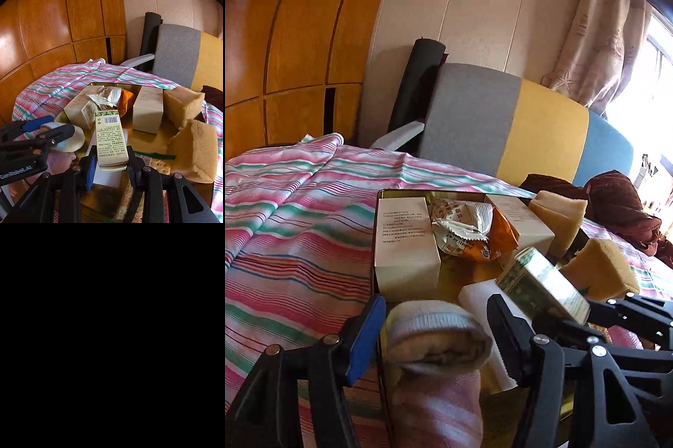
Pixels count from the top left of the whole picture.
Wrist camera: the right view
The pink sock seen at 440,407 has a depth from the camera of 81 millimetres.
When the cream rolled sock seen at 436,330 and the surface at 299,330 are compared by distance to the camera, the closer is the cream rolled sock seen at 436,330.
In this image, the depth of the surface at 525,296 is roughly 136 millimetres.
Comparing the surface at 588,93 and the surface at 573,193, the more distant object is the surface at 588,93.
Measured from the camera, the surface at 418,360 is 91 millimetres away.
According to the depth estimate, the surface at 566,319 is 111 millimetres from the camera.
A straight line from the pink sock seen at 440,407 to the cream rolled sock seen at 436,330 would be 45 millimetres long.
